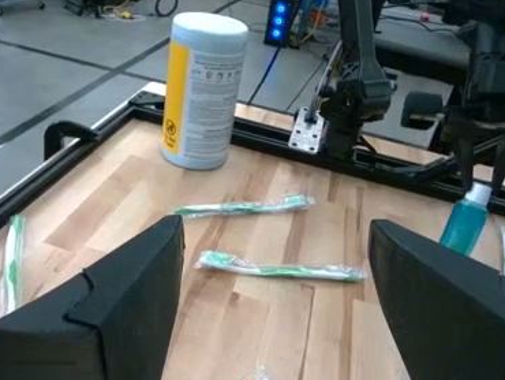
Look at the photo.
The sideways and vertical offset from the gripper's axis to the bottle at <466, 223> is 23.2 centimeters right and 16.9 centimeters down.
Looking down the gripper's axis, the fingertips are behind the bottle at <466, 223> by 32.2 centimeters.
